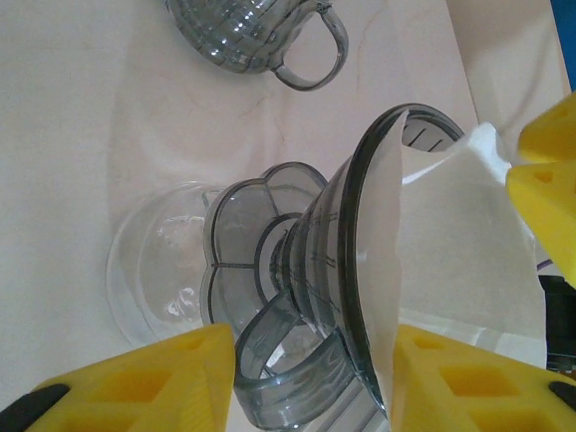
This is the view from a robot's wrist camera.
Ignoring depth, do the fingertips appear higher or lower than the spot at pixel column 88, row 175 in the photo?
In the photo, the fingertips appear lower than the spot at pixel column 88, row 175.
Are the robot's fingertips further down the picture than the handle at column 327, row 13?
Yes.
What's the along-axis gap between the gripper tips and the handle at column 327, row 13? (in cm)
The forward distance from the fingertips along the gripper's axis to the handle at column 327, row 13 is 20 centimetres.
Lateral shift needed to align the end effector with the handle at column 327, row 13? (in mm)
The horizontal offset in the image from the tool tip to the handle at column 327, row 13 is 13 millimetres right.
